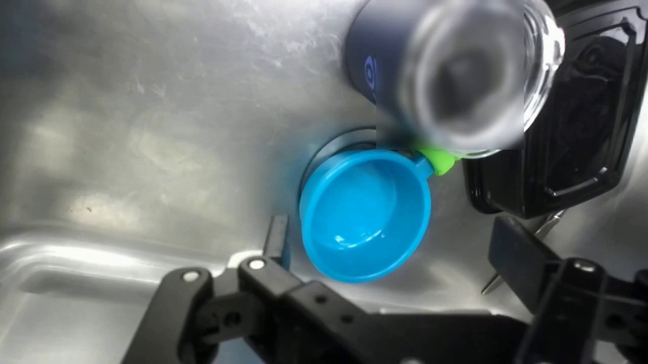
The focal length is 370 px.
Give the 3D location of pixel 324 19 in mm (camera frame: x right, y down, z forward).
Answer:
(0, -116, 261)

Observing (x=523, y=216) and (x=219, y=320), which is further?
(x=523, y=216)

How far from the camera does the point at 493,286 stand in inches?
17.27

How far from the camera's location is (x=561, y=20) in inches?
9.98

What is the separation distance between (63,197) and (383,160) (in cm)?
23.9

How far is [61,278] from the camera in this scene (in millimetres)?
257

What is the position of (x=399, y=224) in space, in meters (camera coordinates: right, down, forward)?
(0.071, 0.038, 0.350)

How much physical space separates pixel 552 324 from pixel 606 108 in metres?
0.291

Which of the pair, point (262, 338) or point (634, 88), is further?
point (634, 88)

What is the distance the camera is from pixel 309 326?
0.284 feet

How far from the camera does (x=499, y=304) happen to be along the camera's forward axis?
0.454 meters

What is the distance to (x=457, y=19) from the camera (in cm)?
17.9

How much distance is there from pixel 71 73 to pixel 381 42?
0.631ft

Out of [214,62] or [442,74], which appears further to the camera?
[214,62]

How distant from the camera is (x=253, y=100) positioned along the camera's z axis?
0.272 meters

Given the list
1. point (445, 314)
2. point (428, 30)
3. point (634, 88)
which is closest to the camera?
point (445, 314)

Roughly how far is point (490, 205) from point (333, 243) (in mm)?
152

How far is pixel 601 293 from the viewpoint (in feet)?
0.328

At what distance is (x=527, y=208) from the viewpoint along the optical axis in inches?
12.79

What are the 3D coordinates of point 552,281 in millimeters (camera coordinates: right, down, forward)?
(61, 27, 100)

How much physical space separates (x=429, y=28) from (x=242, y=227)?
21.4cm

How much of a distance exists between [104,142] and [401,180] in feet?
0.772

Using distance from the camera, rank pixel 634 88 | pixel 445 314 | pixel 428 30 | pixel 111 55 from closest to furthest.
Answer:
pixel 445 314, pixel 428 30, pixel 111 55, pixel 634 88
